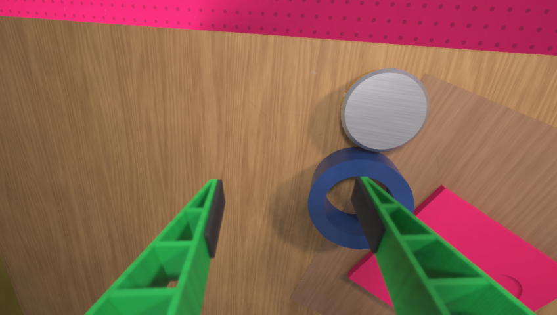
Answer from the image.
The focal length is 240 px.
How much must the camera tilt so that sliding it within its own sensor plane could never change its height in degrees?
22
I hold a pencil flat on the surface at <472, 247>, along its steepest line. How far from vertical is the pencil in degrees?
90
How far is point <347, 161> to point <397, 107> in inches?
2.8
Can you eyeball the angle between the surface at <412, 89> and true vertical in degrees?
90
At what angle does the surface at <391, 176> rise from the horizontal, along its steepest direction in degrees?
0
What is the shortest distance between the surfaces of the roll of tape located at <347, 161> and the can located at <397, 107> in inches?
0.2
